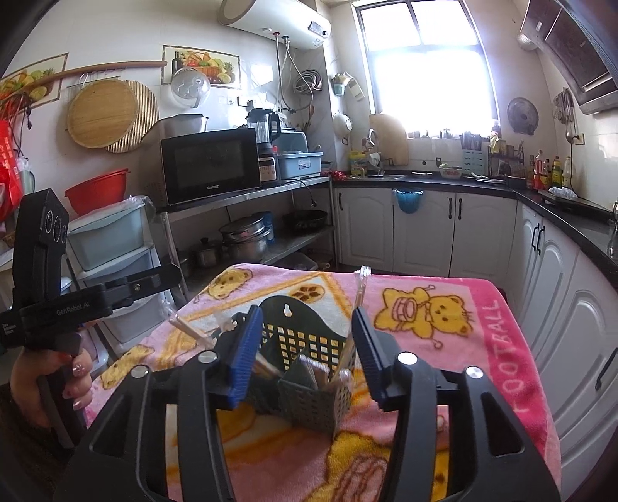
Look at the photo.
Of the point at (x=217, y=248) and the point at (x=401, y=138), which is a longer way from the camera? -> point at (x=401, y=138)
What's the distance to the point at (x=377, y=450) from the camera position? Give it in cm. Roughly is fine. Number only. -> 20
With the point at (x=147, y=314) as zero, what's the depth of the point at (x=291, y=213)? Give it in cm. Roughly is fine. Number only. -> 100
what is distance of the point at (x=310, y=339) to the camera
Give it in cm. Roughly is fine. Number only. -> 27
In this picture, how far from the camera is the point at (x=267, y=314)? Give it in cm. Roughly is fine. Number only. -> 29
